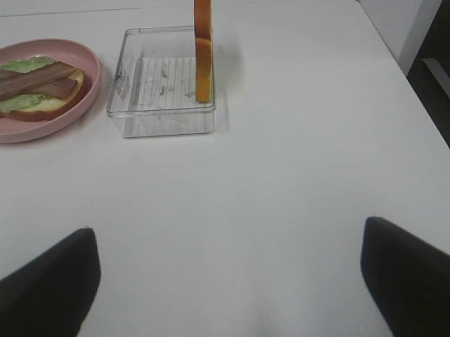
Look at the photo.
Q: Right or left: which way to slide the gripper toward the slice at column 52, row 108?
1: left
2: right
A: 1
Q: Determine if the end effector, advanced 0.8 meters along its pointing direction, would still be short of the slice at column 52, row 108.
1: No
2: Yes
A: 1
